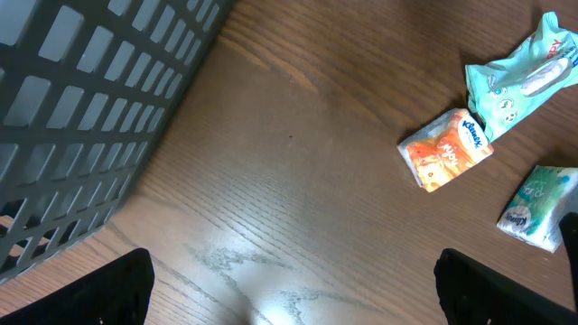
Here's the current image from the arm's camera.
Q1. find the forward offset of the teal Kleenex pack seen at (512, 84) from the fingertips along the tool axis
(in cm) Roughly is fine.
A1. approx. 20 centimetres

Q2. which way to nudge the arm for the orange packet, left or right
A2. right

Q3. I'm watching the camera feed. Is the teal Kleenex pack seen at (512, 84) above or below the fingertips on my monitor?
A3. above

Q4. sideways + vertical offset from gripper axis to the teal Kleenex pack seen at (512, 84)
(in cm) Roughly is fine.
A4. 20 centimetres to the right, then 2 centimetres up

